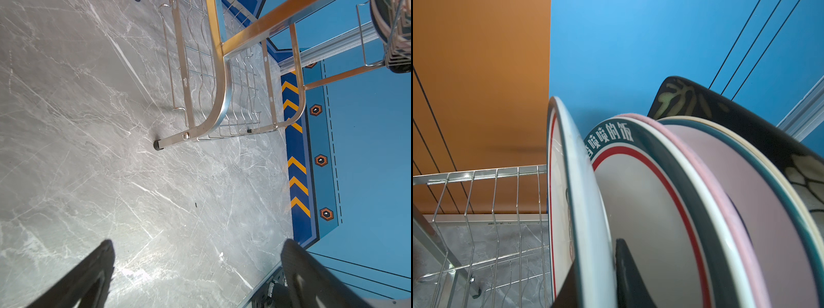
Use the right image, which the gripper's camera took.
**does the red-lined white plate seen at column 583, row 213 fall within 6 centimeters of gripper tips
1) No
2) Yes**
2

